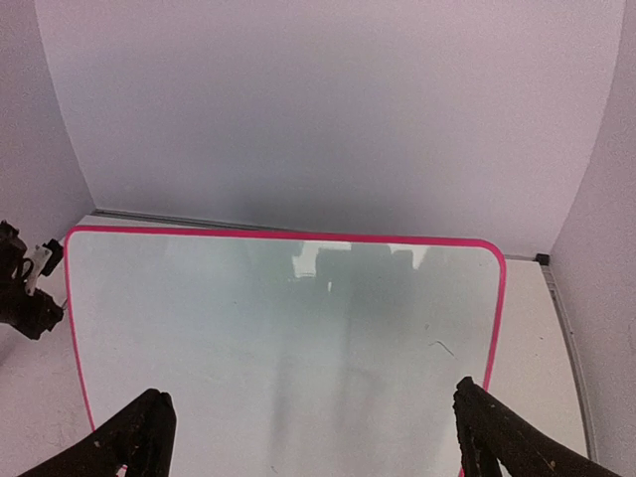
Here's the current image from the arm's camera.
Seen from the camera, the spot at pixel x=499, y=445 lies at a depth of 0.068 m.
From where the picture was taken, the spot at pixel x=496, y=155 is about 0.517 m away.
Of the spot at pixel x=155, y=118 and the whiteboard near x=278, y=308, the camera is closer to the whiteboard near x=278, y=308.
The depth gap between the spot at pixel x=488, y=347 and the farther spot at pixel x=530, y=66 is 0.159 m.
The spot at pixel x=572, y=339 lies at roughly 0.445 m from the camera.
